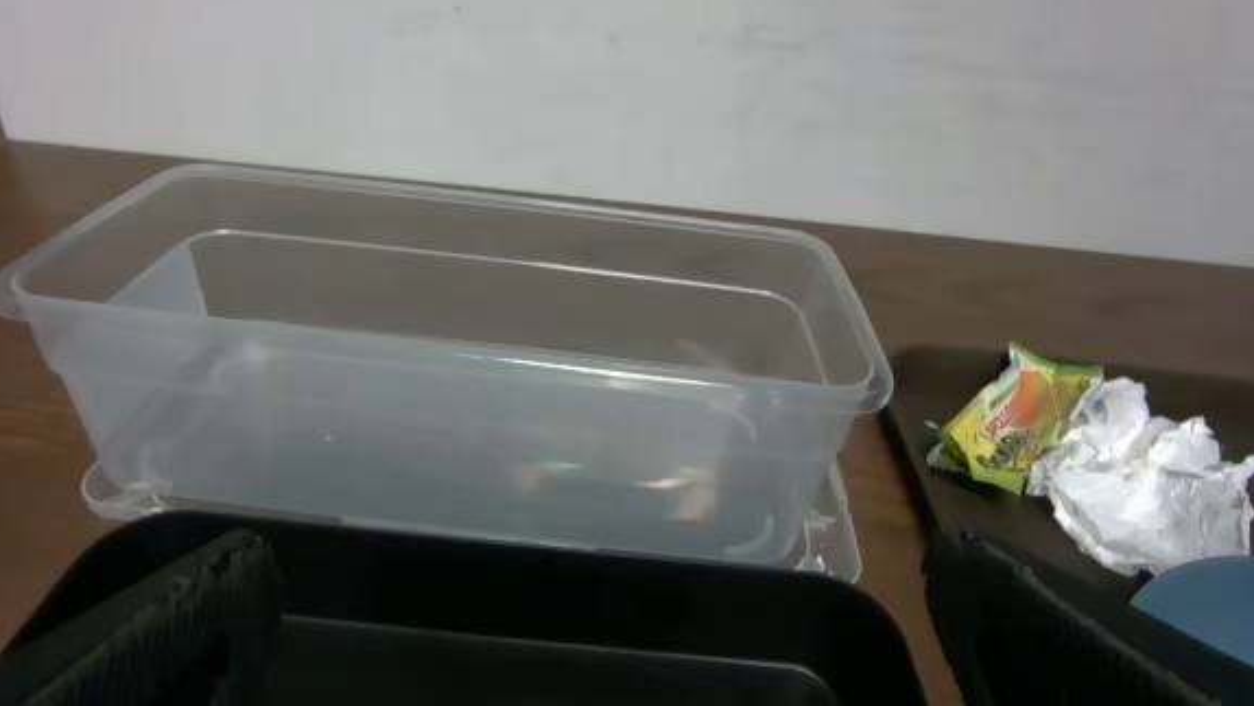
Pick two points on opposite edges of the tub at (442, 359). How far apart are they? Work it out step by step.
Physical size: about 30.2 cm
Opposite edges: (32, 329), (885, 403)
Size in pixels = sqrt((885 - 32)^2 + (403 - 329)^2) = 856 px
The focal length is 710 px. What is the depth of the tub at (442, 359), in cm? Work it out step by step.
Distance from the camera = focal length * physical size / size in pixels = 710 * 30.2 / 856 = 25.0 cm
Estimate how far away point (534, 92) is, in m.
0.568
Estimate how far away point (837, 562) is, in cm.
29.8
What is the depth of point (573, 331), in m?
0.369
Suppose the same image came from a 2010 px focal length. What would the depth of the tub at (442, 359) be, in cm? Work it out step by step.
Distance from the camera = focal length * physical size / size in pixels = 2010 * 30.2 / 856 = 70.9 cm
